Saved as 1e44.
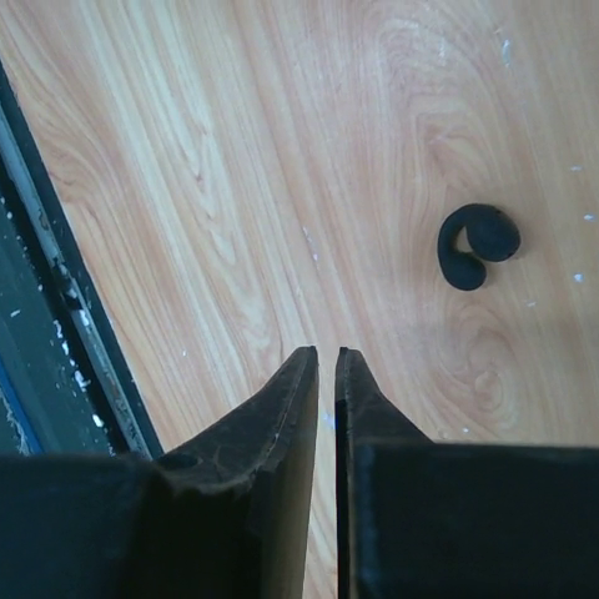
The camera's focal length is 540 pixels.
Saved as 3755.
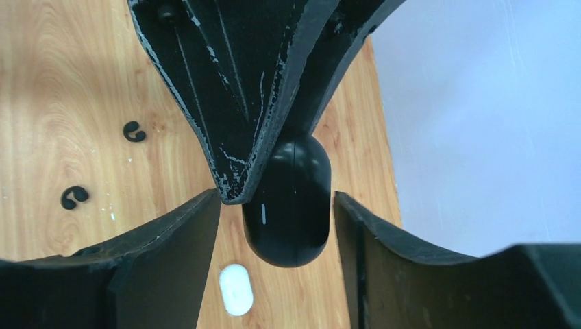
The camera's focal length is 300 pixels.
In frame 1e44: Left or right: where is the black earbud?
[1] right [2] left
1
